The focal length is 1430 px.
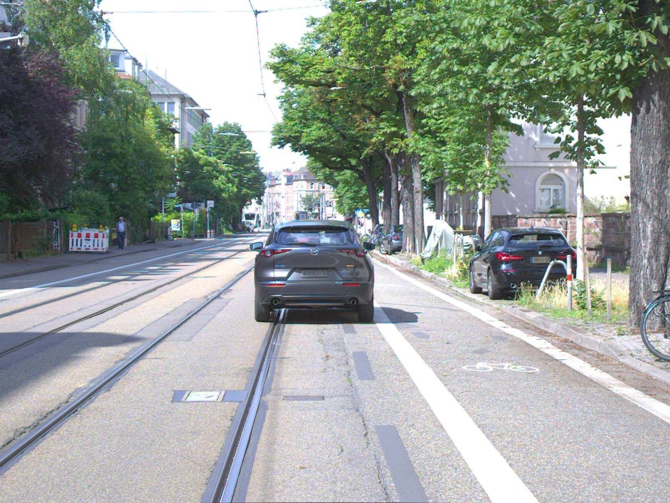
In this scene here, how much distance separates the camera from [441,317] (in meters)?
22.4

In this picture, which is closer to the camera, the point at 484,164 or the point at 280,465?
the point at 280,465

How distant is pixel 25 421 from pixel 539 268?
18.6 m

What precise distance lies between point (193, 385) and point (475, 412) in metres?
2.93

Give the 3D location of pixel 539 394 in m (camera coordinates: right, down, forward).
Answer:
(1.80, 1.25, 12.66)

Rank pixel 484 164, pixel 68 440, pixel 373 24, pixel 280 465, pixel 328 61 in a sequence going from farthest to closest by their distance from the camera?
pixel 328 61
pixel 373 24
pixel 484 164
pixel 68 440
pixel 280 465

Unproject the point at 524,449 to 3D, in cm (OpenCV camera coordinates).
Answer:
(126, 131, 958)

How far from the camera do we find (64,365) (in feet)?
48.4

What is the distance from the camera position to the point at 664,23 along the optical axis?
1712 centimetres

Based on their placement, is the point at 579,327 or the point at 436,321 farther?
the point at 436,321

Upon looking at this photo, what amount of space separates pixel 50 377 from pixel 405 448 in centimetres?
510

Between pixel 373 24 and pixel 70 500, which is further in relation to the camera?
pixel 373 24

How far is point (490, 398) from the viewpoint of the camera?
12284 millimetres

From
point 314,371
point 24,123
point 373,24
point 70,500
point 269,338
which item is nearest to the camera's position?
point 70,500

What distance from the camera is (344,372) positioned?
14290mm

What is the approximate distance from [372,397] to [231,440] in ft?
8.62

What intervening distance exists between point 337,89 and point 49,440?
181 ft

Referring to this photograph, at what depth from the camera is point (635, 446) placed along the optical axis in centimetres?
984

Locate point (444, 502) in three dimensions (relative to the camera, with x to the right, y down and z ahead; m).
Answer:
(0.59, 1.34, 7.71)

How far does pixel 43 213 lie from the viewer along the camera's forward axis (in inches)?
2637

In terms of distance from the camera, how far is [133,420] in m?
10.7

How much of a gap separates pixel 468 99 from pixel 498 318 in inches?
832

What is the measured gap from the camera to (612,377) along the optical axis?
558 inches
